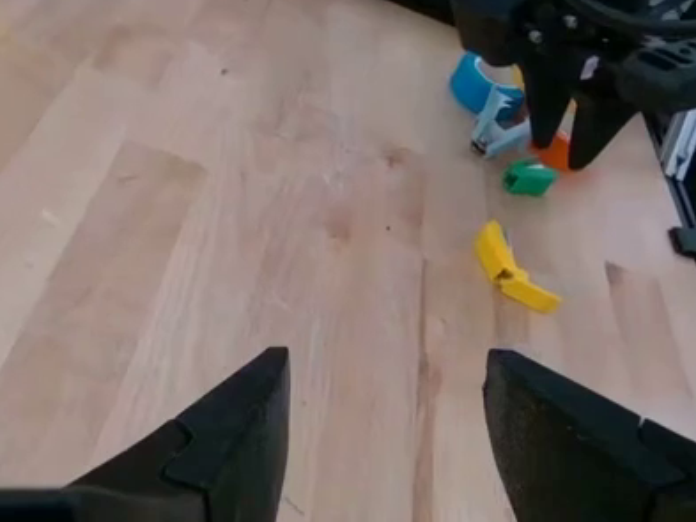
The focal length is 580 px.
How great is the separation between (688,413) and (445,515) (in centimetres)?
18.8

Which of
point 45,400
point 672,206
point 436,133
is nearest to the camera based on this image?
point 45,400

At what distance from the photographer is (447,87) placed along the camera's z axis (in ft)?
1.576

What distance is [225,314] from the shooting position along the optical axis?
0.284 m

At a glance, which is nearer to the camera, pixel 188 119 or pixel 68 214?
pixel 68 214

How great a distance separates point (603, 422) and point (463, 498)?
0.711ft

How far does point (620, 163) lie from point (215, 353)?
1.326ft

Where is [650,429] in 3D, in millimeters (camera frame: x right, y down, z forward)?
(38, 21, 73)

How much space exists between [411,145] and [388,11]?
18.0 centimetres

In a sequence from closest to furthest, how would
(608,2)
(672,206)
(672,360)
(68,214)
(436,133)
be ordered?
(68,214)
(608,2)
(672,360)
(436,133)
(672,206)

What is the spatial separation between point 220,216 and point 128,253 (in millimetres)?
56

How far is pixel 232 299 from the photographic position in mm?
290

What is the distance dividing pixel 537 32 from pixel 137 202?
0.765 feet

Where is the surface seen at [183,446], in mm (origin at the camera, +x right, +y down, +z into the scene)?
(-19, 22, 66)

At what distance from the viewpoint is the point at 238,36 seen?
0.425 metres

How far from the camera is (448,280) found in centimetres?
35.1

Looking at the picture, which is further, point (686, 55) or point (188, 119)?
point (188, 119)

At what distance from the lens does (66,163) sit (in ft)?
0.997

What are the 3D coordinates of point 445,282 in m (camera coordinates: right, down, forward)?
(0.058, 0.013, 0.349)

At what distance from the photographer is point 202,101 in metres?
0.368

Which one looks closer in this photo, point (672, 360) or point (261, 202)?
point (261, 202)

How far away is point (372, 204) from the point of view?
0.367m

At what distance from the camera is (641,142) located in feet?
1.784
